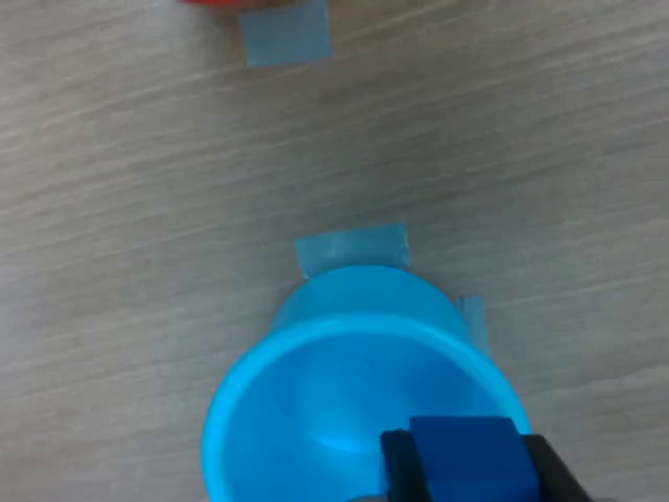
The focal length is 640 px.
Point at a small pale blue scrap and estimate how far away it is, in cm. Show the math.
Location: (289, 33)
Edges: (244, 37), (328, 27)
Span in the image = √((328 - 244)² + (37 - 27)²) = 85 px
Physical span ≈ 3.0 cm
Distance from the camera = focal length × physical span / span in the image = 640 × 3.0 / 85 = 22.6 cm
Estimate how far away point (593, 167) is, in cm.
23.6
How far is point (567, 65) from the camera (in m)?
0.226
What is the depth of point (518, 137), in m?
0.234
